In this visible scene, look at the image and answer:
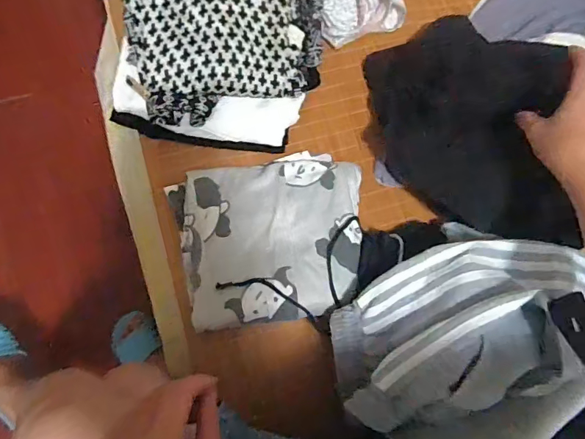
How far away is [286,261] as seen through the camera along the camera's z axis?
1.844 feet

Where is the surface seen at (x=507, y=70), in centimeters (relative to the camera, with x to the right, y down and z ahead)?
(26.9, -18.6, 59.7)

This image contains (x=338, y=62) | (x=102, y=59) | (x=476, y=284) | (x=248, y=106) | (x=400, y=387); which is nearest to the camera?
(x=400, y=387)

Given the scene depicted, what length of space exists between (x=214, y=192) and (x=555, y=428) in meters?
0.46

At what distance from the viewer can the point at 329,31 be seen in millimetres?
695

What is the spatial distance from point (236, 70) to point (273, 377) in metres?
0.39

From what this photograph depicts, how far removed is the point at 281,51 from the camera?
23.23 inches

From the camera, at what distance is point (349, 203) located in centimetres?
62.0

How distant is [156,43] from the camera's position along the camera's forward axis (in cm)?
55.6

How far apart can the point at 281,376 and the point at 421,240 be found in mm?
250

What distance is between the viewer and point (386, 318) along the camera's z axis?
512 mm

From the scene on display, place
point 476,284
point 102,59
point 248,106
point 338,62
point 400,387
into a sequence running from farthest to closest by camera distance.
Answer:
point 102,59
point 338,62
point 248,106
point 476,284
point 400,387

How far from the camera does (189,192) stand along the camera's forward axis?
60.7 cm

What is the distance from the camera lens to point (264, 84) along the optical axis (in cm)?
58.7

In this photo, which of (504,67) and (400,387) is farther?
(504,67)

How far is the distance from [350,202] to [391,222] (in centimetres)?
6.6

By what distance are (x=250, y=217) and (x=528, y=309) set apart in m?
0.32

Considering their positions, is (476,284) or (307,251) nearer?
(476,284)

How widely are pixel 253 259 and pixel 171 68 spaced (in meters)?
0.25

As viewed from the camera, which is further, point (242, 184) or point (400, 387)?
point (242, 184)

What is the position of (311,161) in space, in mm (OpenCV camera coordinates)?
(25, -79, 626)

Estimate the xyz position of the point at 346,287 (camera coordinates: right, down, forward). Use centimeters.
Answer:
(6.5, 8.3, 56.0)

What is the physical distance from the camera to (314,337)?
1.883ft
